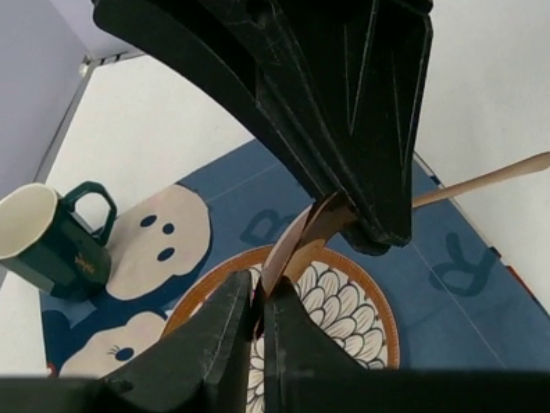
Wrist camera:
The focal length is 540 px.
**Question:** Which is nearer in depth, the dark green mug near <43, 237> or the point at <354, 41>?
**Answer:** The point at <354, 41>

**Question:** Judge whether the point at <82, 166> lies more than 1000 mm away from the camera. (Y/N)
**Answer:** N

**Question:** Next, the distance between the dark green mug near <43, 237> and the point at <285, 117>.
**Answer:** Roughly 377 mm

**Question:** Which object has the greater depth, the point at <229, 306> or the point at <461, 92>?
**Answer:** The point at <461, 92>

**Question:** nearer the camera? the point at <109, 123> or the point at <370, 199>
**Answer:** The point at <370, 199>

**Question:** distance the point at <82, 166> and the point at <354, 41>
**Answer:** Roughly 591 mm

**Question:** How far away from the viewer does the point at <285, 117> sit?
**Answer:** Roughly 171 mm

